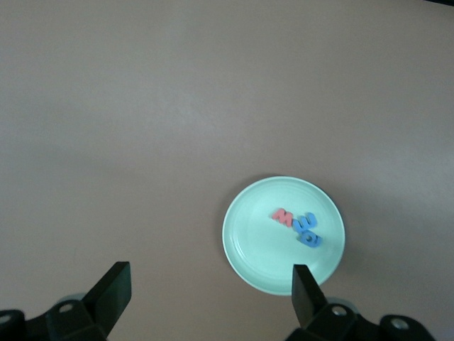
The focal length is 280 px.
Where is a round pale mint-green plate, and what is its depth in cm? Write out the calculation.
Location: (262, 248)
Opposite edges: (226, 254), (339, 214)
Size in pixels = √((339 − 226)² + (254 − 214)²) = 120 px
Real size ≈ 19.7 cm
Depth = focal length × real size ÷ size in pixels = 280 × 19.7 ÷ 120 = 46.0 cm
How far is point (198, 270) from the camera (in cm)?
50.2
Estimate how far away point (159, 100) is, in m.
0.488
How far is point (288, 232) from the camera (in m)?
0.471
